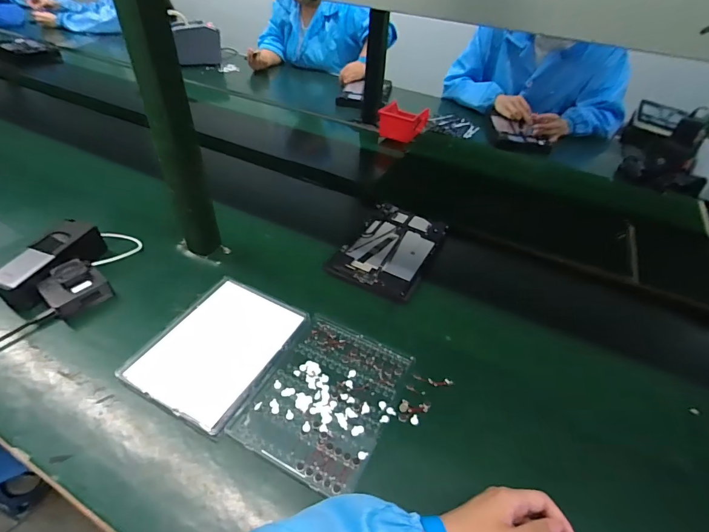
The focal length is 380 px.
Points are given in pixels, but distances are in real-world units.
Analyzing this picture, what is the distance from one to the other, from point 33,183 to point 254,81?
973 millimetres

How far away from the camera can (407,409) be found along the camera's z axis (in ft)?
1.63

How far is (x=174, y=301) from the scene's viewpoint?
61.5cm

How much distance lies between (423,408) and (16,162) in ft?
3.15

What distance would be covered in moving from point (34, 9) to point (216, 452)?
2.47 metres

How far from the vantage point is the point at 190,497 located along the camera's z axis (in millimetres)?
424

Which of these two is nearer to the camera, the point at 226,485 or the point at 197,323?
the point at 226,485

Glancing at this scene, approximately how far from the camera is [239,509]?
1.369ft

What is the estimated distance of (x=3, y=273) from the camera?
56.7cm

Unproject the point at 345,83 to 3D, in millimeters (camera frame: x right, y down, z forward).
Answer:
(-32, -658, 1388)

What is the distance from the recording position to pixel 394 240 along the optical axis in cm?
74.3

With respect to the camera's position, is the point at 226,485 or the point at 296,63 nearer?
the point at 226,485

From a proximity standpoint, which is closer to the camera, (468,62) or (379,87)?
(379,87)

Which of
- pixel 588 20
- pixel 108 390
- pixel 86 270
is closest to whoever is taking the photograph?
pixel 588 20

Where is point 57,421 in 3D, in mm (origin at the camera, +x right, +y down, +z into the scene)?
(-358, 188, 464)

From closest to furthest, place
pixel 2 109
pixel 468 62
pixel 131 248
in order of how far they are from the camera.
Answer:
pixel 131 248
pixel 468 62
pixel 2 109

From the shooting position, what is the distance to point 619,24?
28.9 centimetres

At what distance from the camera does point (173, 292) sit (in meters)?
0.62

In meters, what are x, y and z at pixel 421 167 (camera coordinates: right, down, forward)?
(0.211, -0.311, 1.213)

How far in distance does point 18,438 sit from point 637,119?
5.773ft

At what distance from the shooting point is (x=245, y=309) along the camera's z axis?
787mm

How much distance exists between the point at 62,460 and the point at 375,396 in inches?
14.56

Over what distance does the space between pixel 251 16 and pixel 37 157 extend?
1.13 metres
